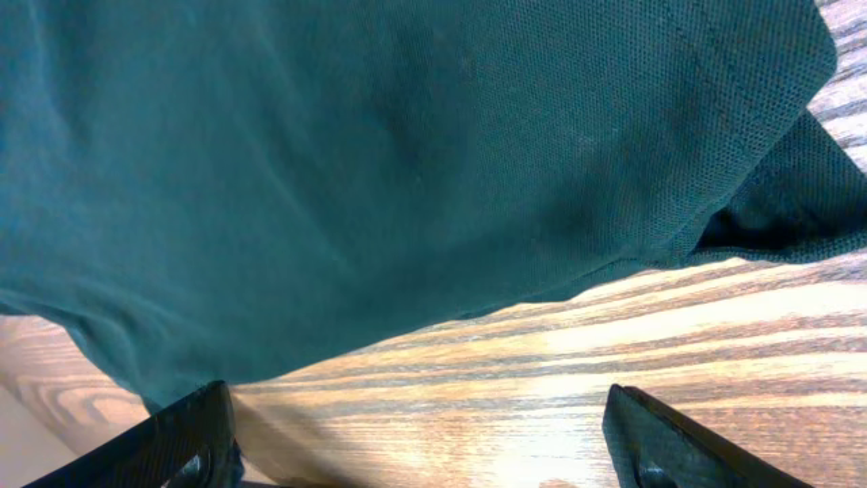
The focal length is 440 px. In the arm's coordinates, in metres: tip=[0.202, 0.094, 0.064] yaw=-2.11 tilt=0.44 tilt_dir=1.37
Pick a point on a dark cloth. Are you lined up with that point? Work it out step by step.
Dark cloth: pixel (312, 176)
Going straight down, the gripper lands at: (512, 246)
Offset right in the picture: about -0.085 m
Offset up in the picture: about 0.007 m
Picture right, in the arm's axes = (cos(yaw), sin(yaw)) = (cos(-2.11), sin(-2.11)) = (-0.513, -0.858)
Picture up, in the arm's axes = (-sin(yaw), cos(yaw)) = (0.858, -0.513)
Move = offset right * picture right + offset up * picture up = -0.085 * (-0.513, -0.858) + 0.007 * (0.858, -0.513) = (0.050, 0.069) m
Target = tip + move = (0.202, 0.094) + (0.050, 0.069) = (0.252, 0.163) m
Length of the move = sqrt(0.050^2 + 0.069^2) = 0.085 m
Lined up (within 0.02 m)? 0.085 >= 0.02, so no
